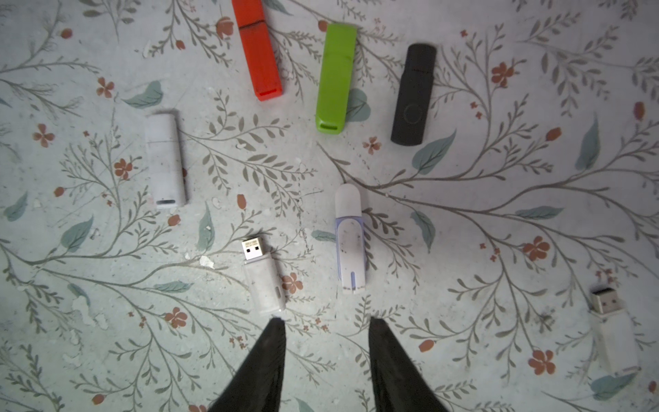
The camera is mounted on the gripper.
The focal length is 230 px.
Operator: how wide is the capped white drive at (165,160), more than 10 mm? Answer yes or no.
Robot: Yes
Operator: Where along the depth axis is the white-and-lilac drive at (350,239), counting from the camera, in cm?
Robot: 14.7 cm
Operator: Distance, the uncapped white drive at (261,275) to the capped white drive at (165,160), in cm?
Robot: 9.6 cm
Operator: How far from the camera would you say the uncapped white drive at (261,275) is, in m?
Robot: 0.153 m
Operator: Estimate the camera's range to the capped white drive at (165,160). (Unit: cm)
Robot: 15.3 cm
